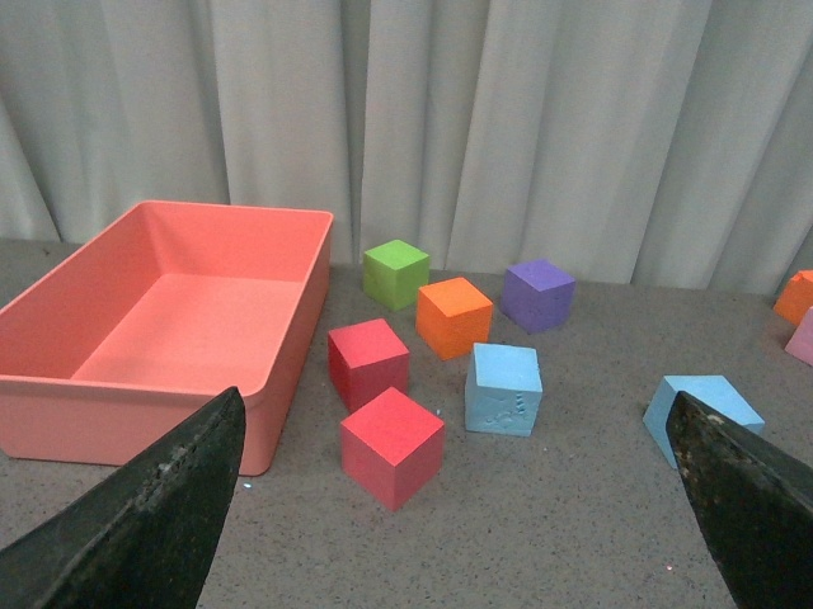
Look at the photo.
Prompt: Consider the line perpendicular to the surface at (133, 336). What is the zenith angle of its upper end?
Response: ~1 deg

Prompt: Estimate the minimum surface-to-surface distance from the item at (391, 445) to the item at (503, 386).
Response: ~5.6 cm

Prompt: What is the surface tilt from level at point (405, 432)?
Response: ~2 deg

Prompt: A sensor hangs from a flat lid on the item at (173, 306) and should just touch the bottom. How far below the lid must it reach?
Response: ~9.9 cm

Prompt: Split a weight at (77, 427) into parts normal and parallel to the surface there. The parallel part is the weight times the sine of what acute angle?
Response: ~85 deg

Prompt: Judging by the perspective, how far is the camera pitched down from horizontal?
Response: ~32 deg

